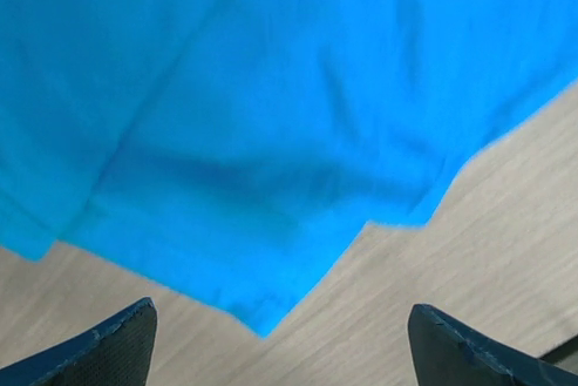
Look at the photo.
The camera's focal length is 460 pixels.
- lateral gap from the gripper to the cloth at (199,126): 3.1 cm to the left
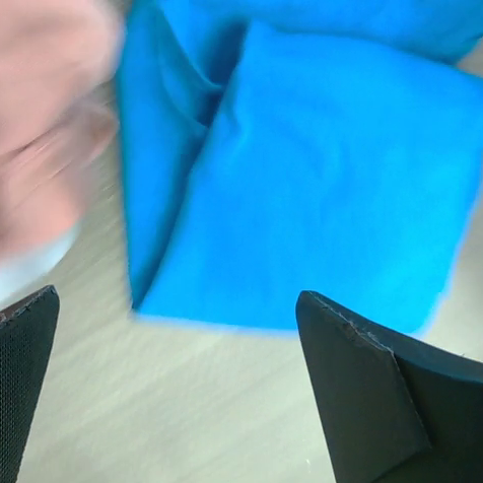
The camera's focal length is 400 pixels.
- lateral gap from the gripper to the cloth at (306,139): 7.4 cm to the right
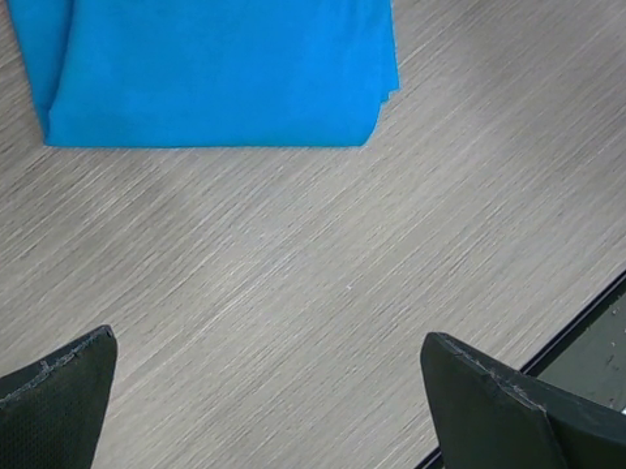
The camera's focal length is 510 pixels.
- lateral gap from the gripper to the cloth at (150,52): 7.4 cm to the left
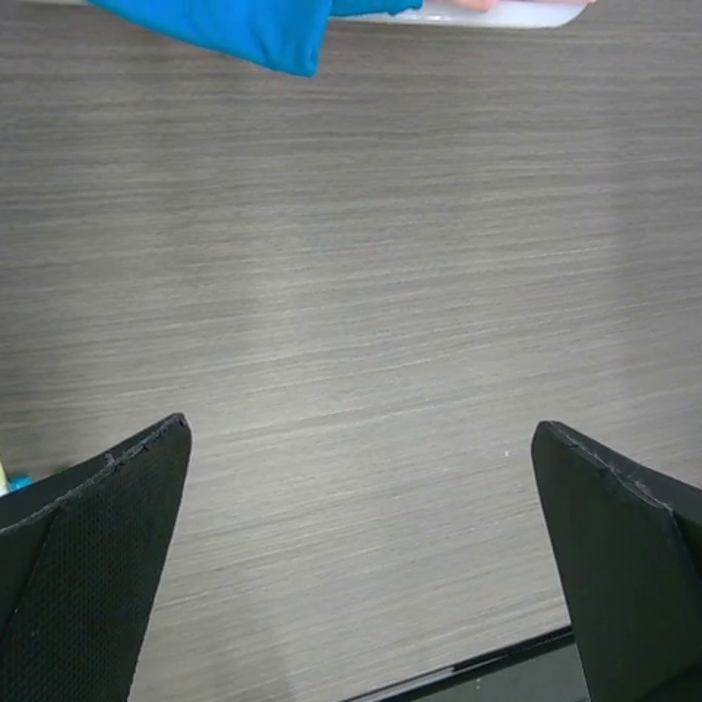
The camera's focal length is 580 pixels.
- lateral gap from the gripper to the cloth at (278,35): 3.9 cm to the left
